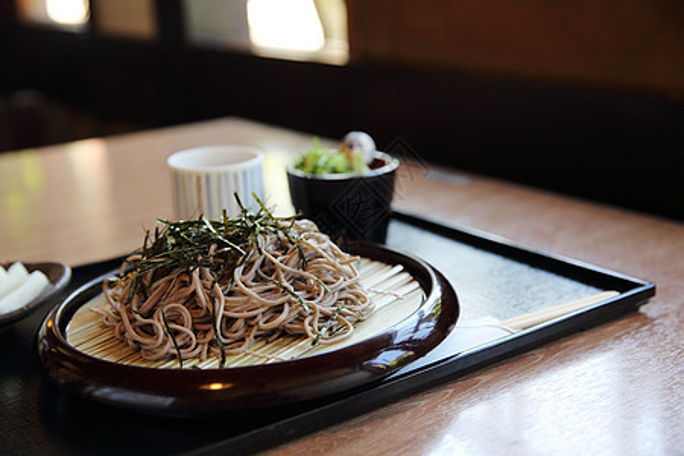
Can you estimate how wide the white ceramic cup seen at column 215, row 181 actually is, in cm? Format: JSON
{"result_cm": 7.0}
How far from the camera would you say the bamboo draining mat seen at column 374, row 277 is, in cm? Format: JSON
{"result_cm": 80.2}
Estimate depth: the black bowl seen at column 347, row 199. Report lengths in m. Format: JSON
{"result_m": 0.920}
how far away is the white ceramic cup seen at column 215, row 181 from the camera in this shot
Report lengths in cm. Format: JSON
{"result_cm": 92.1}
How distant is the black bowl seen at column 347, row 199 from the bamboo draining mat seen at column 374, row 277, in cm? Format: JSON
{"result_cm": 13.1}
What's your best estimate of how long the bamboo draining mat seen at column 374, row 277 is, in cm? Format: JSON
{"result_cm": 22.0}
